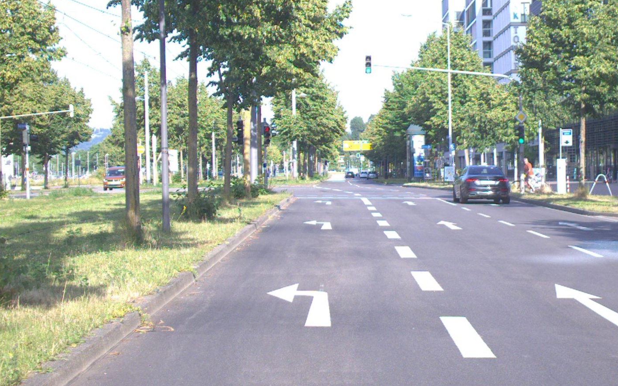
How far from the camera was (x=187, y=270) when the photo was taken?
60.1ft

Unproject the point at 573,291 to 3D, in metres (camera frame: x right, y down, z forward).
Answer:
(3.14, 1.17, 17.81)

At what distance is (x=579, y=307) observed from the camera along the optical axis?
15866mm

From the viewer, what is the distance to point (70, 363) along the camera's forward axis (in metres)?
10.3

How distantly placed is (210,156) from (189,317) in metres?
19.3

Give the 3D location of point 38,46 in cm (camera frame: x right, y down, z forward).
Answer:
(-1112, -597, 6222)

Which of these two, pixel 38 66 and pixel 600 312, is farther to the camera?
pixel 38 66

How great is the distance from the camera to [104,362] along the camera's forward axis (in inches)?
437

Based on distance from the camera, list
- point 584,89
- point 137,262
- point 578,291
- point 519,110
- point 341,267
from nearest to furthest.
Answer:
point 578,291
point 137,262
point 341,267
point 584,89
point 519,110

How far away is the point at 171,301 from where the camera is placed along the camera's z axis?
607 inches

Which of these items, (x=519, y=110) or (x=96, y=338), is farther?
(x=519, y=110)

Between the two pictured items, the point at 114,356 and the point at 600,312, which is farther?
the point at 600,312

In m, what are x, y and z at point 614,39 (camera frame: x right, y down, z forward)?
(8.94, -4.48, 43.94)

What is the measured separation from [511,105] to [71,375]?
211 ft

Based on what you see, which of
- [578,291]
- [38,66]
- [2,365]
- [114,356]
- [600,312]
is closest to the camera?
[2,365]

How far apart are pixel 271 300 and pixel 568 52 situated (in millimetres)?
38378

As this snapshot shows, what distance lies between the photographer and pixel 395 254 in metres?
24.7

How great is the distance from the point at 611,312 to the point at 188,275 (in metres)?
5.08

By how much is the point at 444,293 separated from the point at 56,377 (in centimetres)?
813

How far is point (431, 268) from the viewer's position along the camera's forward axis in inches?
841

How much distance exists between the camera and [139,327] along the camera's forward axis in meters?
13.0

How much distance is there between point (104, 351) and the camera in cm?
1115

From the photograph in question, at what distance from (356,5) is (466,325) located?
4105cm
